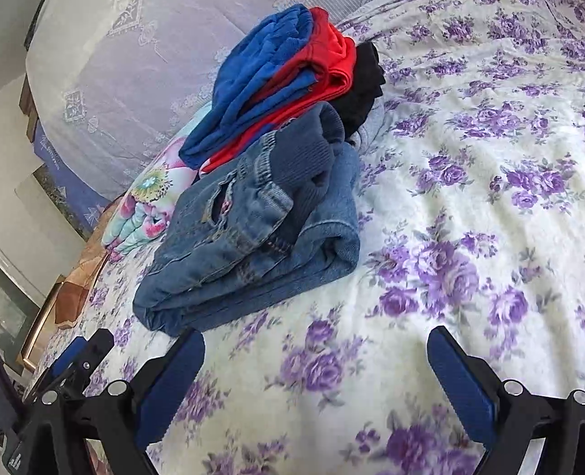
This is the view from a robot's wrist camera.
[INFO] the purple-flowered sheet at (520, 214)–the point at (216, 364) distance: 9 inches
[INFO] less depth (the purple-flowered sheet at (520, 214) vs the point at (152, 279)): the purple-flowered sheet at (520, 214)
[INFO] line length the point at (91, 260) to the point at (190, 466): 33 inches
